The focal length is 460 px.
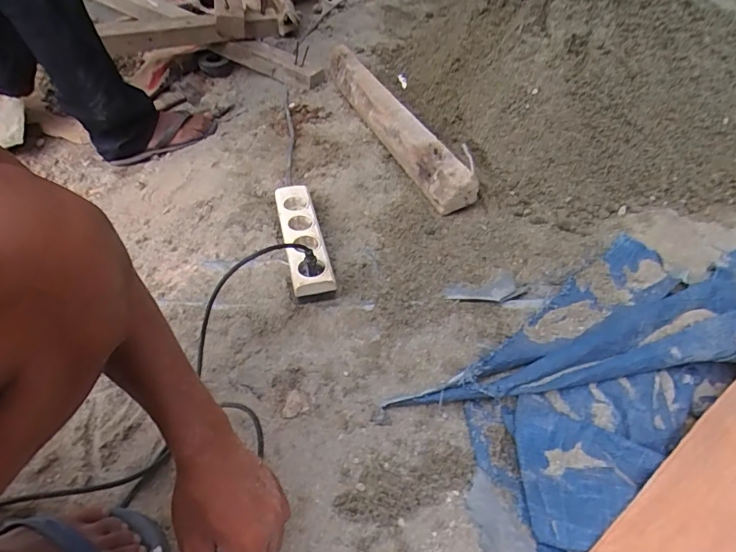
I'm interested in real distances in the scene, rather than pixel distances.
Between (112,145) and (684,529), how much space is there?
109.5 cm

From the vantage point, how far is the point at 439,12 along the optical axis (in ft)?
3.931

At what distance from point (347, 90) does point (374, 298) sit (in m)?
0.578

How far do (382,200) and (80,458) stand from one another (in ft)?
1.801

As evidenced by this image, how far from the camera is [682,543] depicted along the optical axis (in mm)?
422

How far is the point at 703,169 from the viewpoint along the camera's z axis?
76.2 centimetres

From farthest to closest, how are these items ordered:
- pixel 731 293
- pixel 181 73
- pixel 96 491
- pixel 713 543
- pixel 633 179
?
pixel 181 73
pixel 633 179
pixel 731 293
pixel 96 491
pixel 713 543

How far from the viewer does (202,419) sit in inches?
14.45

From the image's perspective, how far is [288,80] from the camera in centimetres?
110.6

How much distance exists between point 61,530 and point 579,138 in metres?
0.857

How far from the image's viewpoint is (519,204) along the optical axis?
0.765 metres

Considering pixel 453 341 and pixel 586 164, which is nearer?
pixel 453 341

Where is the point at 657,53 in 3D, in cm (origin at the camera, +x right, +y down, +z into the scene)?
(48.7, -37.5, 77.2)

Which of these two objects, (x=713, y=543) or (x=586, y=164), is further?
(x=586, y=164)

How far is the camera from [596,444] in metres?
0.502

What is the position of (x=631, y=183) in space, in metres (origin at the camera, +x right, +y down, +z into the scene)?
(0.431, -0.152, 0.751)

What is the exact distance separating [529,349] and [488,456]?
0.147 meters

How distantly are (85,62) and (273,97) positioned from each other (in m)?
0.407

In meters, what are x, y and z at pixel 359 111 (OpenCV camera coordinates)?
(-0.019, -0.351, 0.978)

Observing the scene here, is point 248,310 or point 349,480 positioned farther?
point 248,310

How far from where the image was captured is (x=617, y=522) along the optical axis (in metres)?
0.438

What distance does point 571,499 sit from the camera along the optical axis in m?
0.461

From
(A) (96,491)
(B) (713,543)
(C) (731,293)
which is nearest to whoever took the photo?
(B) (713,543)
